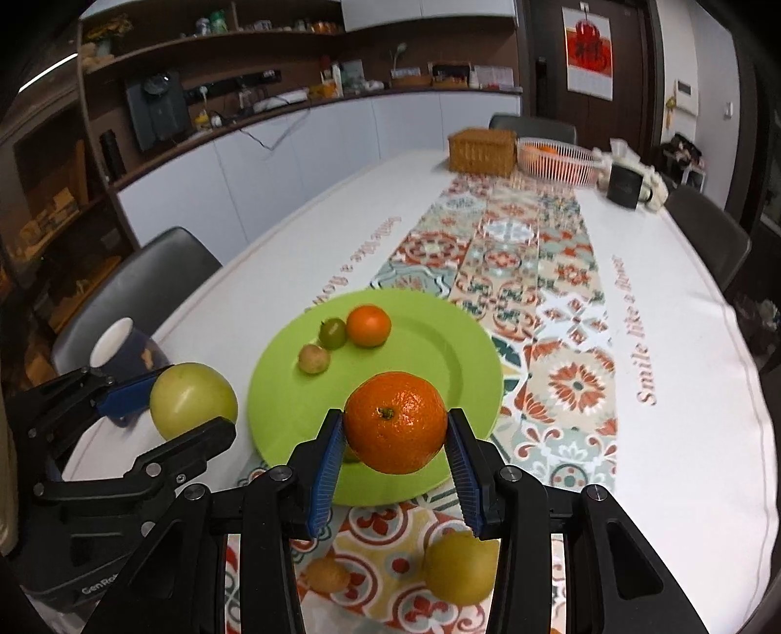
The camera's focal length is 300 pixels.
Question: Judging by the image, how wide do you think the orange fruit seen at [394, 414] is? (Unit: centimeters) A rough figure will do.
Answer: 4 centimeters, roughly.

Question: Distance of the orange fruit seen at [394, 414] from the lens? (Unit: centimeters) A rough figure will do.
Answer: It's about 10 centimeters away.

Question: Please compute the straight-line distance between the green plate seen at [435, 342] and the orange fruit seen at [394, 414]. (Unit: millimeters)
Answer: Straight line: 184 millimeters.

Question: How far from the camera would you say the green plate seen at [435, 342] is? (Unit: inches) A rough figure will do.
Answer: 11 inches or so.

